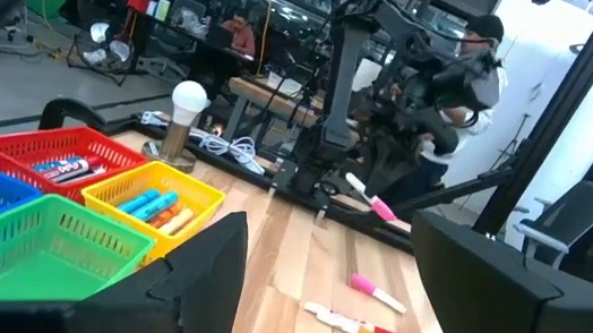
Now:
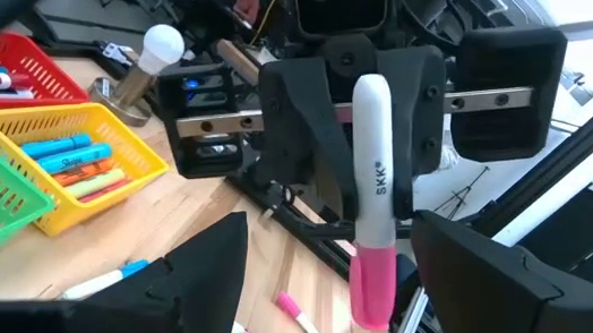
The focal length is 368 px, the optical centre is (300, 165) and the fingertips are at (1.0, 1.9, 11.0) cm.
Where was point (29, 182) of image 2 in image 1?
[133, 230]
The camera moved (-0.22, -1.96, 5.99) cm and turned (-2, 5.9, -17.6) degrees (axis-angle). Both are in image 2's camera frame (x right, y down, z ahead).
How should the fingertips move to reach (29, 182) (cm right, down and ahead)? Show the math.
In image 1: (133, 230)
Lens distortion: small
Without the rotation = (133, 230) rotated by (2, -5.9, 17.6) degrees = (75, 158)
Parallax in x = 75 - 29 = 46 px
Pixels from centre = 75 - 300 = -225 px
Depth = (focal length * move right - pixels from centre * move ahead) / parallax = (368 * (-0.22) - (-225) * 5.99) / 46 = (-80.96 - (-1347.75)) / 46 = 1266.79 / 46 = 27.5 cm
Right of the camera ≈ -20.4 cm
Down from the camera ≈ 1.3 cm
Offset = (right, down, depth) - fingertips = (-20.4, 1.3, 27.5) - (1.0, 1.9, 11.0) = (-21.4, -0.6, 16.5) cm
Between the fingers? no
